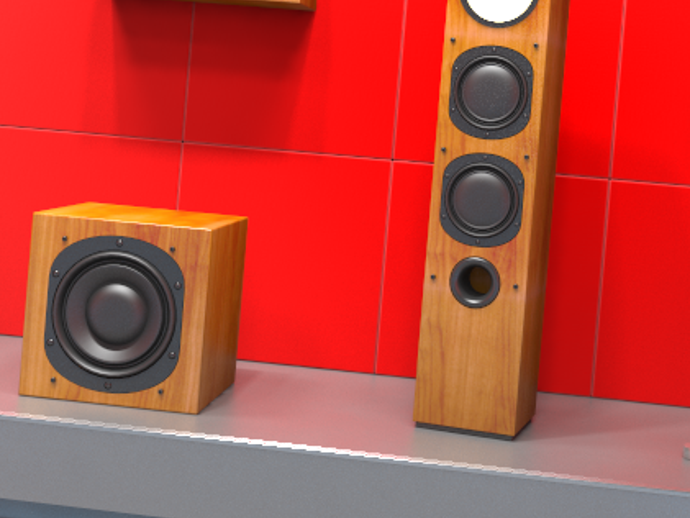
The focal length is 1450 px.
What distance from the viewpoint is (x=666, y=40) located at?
10.7ft

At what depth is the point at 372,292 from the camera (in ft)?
11.2

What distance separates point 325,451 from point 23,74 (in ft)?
4.44

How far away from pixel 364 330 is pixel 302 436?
699mm

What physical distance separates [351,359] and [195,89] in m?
0.73

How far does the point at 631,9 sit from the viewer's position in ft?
10.7

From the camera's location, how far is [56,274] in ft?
9.36

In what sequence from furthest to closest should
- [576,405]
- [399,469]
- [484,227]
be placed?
1. [576,405]
2. [484,227]
3. [399,469]

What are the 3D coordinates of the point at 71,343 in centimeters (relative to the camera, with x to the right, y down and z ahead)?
(-53, 16, 287)

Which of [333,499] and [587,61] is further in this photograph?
[587,61]

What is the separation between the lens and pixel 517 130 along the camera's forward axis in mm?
2785

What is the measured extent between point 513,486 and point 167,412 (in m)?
0.70

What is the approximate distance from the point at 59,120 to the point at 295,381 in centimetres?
85

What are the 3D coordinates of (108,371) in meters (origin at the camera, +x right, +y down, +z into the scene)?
(-0.46, 0.21, 2.86)

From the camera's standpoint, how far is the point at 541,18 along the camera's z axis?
275 centimetres

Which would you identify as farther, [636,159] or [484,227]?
[636,159]

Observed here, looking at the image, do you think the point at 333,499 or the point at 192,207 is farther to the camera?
the point at 192,207

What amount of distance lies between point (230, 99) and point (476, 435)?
104 cm

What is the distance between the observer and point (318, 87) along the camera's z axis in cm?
337

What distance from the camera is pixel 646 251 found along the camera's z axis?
3.30 metres

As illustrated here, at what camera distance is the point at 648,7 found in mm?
3251

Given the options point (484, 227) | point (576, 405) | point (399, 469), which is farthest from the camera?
point (576, 405)

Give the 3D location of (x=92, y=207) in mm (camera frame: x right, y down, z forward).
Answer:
(-531, -110, 3071)
